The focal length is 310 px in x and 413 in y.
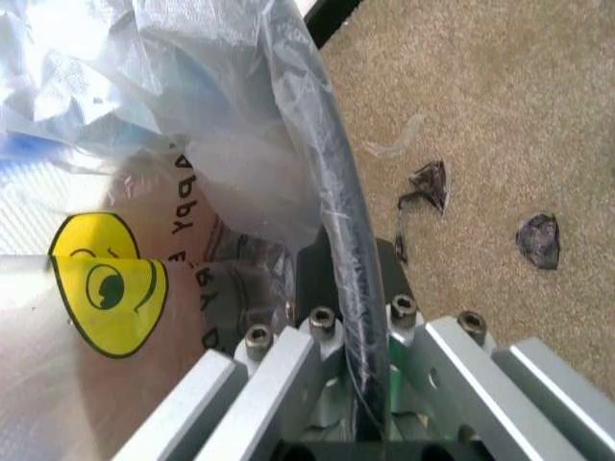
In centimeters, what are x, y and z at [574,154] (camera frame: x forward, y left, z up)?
(29.9, -26.1, 5.8)

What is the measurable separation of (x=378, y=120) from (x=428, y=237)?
0.447 feet

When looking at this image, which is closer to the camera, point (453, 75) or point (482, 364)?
point (482, 364)

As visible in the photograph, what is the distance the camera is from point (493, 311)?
316mm

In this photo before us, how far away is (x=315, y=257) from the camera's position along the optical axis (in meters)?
0.116

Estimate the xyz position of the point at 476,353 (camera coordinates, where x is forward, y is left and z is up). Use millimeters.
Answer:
(73, -40, -21)

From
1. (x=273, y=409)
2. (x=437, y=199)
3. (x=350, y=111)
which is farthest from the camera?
(x=350, y=111)

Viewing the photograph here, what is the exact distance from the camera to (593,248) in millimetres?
283

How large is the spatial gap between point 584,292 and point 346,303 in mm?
314

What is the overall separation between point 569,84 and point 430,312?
0.220 metres

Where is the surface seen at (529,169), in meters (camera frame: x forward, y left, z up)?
(0.316, -0.230, 0.049)

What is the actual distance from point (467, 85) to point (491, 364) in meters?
0.357

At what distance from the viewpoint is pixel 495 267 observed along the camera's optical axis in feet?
1.052

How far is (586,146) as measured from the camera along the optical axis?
29.5 cm

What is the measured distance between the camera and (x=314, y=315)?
0.310 feet

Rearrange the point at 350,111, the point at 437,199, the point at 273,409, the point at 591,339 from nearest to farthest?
the point at 273,409 → the point at 591,339 → the point at 437,199 → the point at 350,111

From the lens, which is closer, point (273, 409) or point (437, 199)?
point (273, 409)

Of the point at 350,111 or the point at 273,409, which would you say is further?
the point at 350,111

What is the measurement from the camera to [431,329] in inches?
3.22

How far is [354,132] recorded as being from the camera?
43.2 cm

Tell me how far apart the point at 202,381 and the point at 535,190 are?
35.5 centimetres

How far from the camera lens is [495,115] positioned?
0.340 m

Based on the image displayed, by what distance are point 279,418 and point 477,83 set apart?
0.385 m
